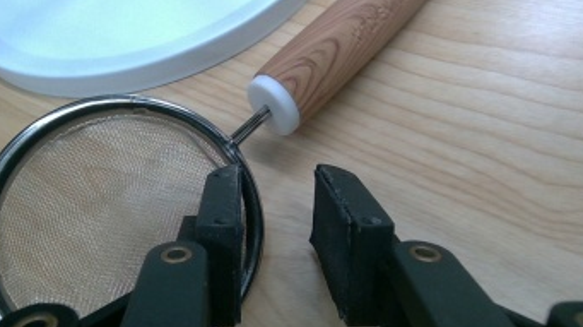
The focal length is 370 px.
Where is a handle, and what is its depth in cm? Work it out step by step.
Position in the image: (325, 55)
Edge pixels: (319, 17), (365, 63)
Span in the image = sqrt((365 - 319)^2 + (63 - 17)^2) = 65 px
Real span ≈ 2.3 cm
Distance from the camera = focal length * real span / span in the image = 370 * 2.3 / 65 = 13.1 cm
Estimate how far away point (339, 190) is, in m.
0.08
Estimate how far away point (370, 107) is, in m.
0.13
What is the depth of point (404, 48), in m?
0.14
